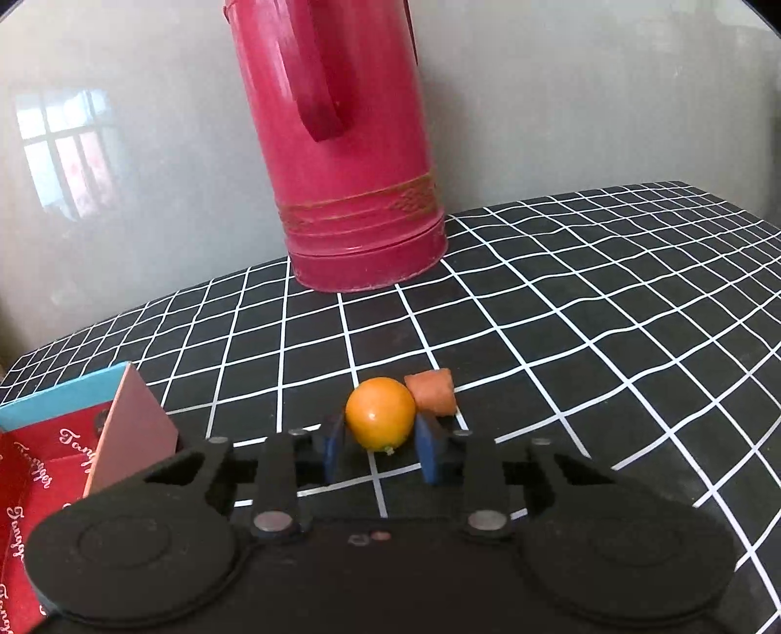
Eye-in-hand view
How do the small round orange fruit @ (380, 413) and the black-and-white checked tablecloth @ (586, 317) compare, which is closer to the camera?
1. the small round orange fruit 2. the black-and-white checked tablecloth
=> 1
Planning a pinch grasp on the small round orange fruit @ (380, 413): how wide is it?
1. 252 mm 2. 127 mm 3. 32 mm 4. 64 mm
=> 3
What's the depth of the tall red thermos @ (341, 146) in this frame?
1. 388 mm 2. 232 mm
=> 2
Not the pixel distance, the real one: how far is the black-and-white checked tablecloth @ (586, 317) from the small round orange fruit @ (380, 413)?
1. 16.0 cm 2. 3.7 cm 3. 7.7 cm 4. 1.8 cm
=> 1
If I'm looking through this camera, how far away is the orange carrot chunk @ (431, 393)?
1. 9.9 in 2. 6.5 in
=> 2
